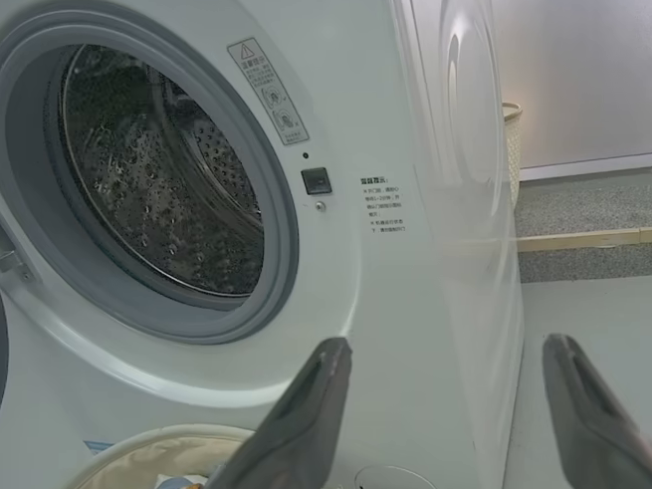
Which one is farther, camera-wise: the surface at (x=468, y=328) or the surface at (x=123, y=306)? -> the surface at (x=123, y=306)
Assess if the surface at (x=362, y=326) is at a larger distance from the camera than the surface at (x=544, y=112). -> no
Which object, the surface at (x=605, y=422) or the surface at (x=427, y=95), has more distance to the camera? -> the surface at (x=427, y=95)
What's the camera depth reading for the surface at (x=382, y=304)? -> about 45.0 centimeters
Kindly provide the distance between the surface at (x=362, y=326) and the surface at (x=468, y=328). -> about 11.3 centimeters
